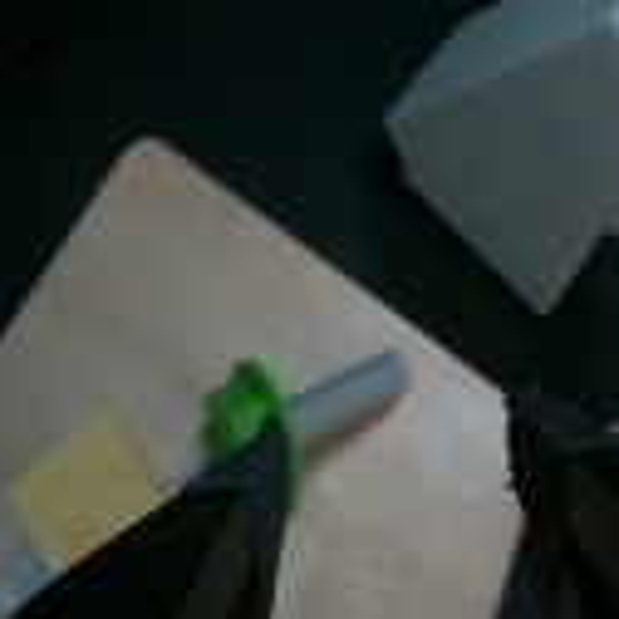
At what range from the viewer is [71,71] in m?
0.332

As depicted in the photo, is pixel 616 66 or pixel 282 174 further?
pixel 282 174

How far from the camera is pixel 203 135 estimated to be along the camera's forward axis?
33.0 centimetres

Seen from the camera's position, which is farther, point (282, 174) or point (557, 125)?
point (282, 174)

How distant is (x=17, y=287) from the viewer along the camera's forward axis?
0.983 ft

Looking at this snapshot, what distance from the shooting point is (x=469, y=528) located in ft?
0.853

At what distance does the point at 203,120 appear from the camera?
333 mm

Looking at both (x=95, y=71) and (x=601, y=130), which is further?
(x=95, y=71)

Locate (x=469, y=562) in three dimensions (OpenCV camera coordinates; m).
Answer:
(0.054, 0.064, 0.257)

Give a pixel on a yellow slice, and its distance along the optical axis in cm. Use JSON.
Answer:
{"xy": [81, 498], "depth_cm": 22.7}

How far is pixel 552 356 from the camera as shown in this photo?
317 millimetres

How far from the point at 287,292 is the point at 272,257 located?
1.2cm

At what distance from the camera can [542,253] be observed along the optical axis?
0.297 m

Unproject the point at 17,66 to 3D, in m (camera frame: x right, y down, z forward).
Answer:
(-0.120, -0.075, 0.330)

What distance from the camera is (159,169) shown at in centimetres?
30.8

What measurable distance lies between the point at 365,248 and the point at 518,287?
6.5cm

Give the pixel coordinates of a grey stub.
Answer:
(351, 400)

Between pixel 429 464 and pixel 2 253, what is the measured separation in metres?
0.171

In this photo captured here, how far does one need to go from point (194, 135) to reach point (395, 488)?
0.144m
